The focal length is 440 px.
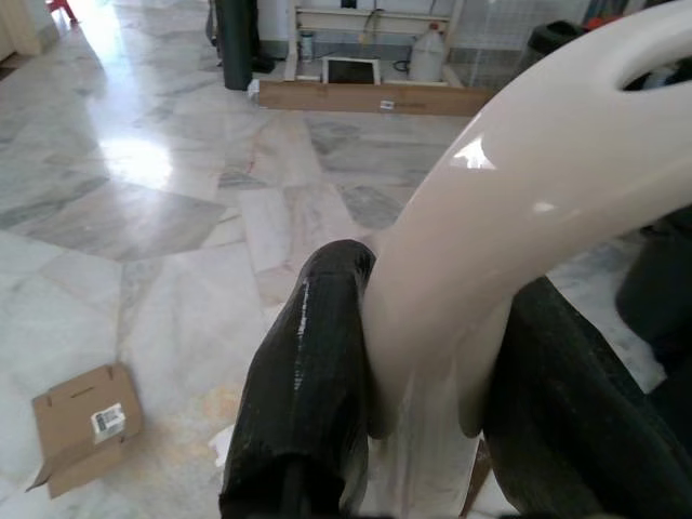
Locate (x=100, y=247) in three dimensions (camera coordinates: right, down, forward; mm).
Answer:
(-633, -16, 1119)

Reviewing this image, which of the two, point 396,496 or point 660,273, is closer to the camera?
point 396,496

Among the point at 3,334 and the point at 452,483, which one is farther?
the point at 3,334

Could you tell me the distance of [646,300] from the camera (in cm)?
98.0

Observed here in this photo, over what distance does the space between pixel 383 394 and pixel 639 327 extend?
1.158m

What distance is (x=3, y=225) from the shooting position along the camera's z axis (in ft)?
3.815

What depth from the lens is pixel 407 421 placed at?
0.069 metres

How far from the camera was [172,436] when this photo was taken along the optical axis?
0.787 metres

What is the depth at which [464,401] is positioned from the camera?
2.73 inches

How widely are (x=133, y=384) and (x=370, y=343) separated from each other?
0.922 metres

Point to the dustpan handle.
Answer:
(487,238)

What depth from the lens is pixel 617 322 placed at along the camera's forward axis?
1.039 metres

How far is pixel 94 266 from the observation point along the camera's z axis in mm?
1070

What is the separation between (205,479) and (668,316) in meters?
0.971

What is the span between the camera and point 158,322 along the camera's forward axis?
0.958 m

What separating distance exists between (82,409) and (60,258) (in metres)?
0.455

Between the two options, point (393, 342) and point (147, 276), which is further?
point (147, 276)

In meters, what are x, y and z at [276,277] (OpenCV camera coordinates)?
(-0.174, 0.059, 1.077)
